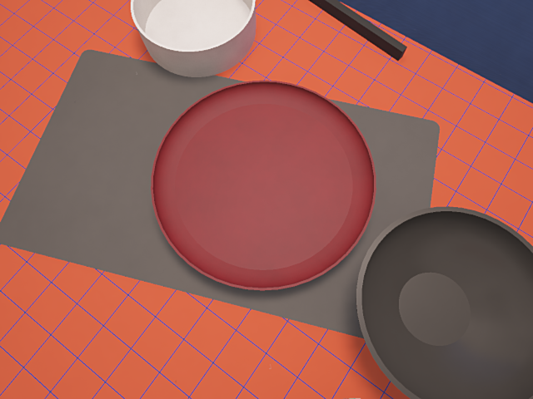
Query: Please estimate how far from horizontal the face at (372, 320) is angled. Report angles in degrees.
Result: approx. 49 degrees
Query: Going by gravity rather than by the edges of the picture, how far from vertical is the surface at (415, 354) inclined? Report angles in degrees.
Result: approx. 53 degrees
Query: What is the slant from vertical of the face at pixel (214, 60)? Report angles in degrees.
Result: approx. 1 degree
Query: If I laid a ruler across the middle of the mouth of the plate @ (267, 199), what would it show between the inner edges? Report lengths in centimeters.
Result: approx. 21.6 centimetres
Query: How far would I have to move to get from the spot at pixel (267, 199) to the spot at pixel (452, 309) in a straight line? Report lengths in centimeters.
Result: approx. 19.9 centimetres
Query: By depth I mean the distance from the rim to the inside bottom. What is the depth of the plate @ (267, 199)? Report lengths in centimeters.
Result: approx. 1.4 centimetres
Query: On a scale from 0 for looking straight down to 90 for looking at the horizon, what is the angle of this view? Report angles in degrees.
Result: approx. 18 degrees
